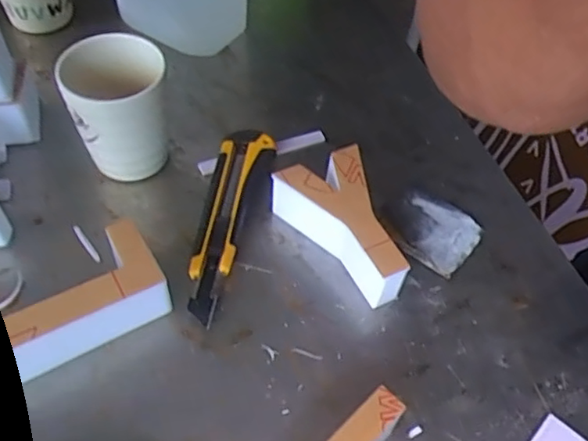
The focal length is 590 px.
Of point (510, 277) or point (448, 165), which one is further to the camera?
point (448, 165)

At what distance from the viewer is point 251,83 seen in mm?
545

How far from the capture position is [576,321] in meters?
0.415

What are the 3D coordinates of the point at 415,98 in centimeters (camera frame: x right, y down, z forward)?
(10.9, -10.9, 52.9)

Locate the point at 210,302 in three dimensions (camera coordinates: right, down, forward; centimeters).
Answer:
(-5.5, 5.4, 39.4)

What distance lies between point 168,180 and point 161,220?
4.1cm

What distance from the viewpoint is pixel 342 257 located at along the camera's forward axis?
0.441 m

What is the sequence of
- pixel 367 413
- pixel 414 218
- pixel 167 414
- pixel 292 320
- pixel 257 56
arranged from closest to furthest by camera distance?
pixel 367 413 → pixel 167 414 → pixel 292 320 → pixel 414 218 → pixel 257 56

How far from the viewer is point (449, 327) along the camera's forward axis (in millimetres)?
405

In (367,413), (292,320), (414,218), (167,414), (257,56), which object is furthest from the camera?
(257,56)

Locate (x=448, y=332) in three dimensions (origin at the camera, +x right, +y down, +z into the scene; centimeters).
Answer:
(10.5, 7.6, 40.2)

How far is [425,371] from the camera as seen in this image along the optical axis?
385 millimetres

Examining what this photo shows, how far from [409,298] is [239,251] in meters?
0.125

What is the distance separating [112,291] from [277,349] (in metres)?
0.112

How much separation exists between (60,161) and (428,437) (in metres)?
0.357

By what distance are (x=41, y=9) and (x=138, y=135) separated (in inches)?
9.19

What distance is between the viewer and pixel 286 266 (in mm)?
428

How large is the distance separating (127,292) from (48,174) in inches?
6.78

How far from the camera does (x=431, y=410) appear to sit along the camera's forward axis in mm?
370

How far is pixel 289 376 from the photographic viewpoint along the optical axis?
379mm

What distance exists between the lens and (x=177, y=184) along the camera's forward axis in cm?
47.2

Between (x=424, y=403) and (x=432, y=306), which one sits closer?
(x=424, y=403)

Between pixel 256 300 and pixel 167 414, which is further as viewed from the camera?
pixel 256 300
